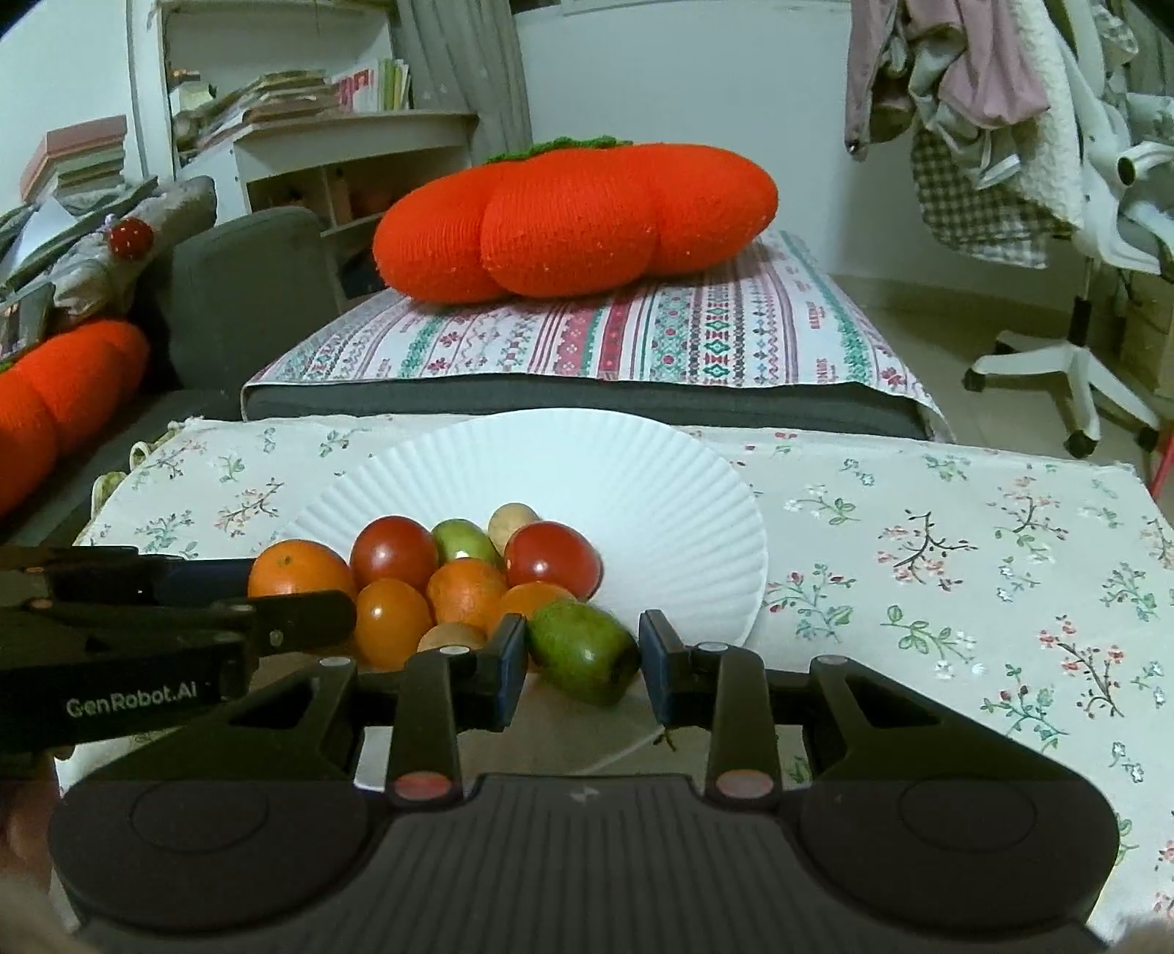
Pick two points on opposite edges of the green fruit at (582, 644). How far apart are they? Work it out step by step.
True size: about 2.4 cm
Edges: (560, 690), (600, 610)
Size in pixels = sqrt((600 - 560)^2 + (690 - 610)^2) = 89 px
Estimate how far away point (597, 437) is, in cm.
27.2
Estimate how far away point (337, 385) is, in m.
0.39
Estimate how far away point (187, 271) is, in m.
0.41
